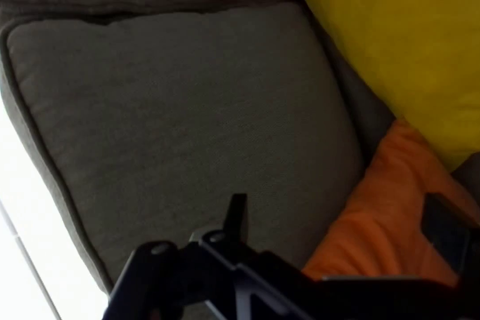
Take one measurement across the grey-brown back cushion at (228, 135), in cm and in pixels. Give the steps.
Physical size: about 46.9 cm
Opposite edges: (33, 161), (350, 119)
Apparent size = sqrt((350 - 33)^2 + (161 - 119)^2) = 320 px
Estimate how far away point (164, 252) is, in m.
0.106
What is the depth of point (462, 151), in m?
0.511
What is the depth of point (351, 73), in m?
0.600
